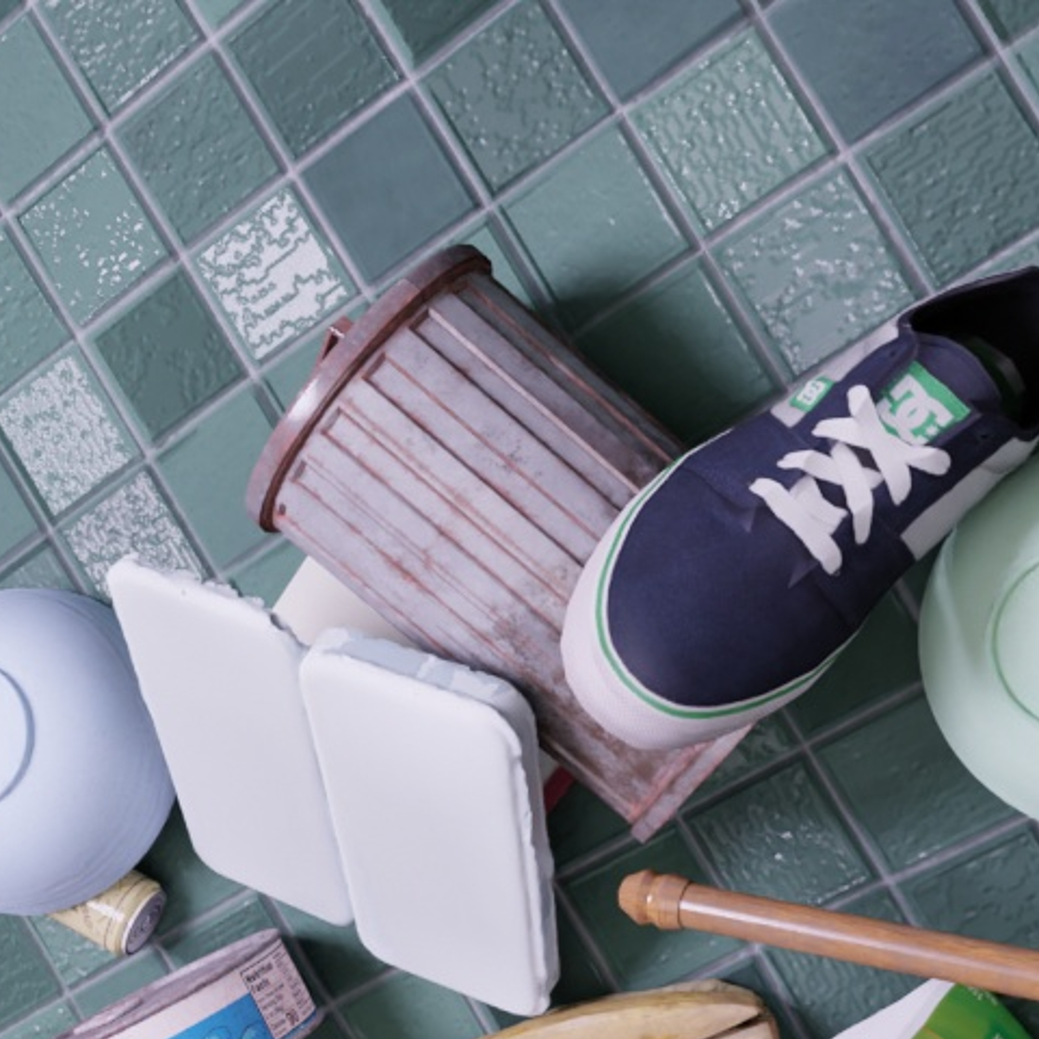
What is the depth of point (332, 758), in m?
0.774
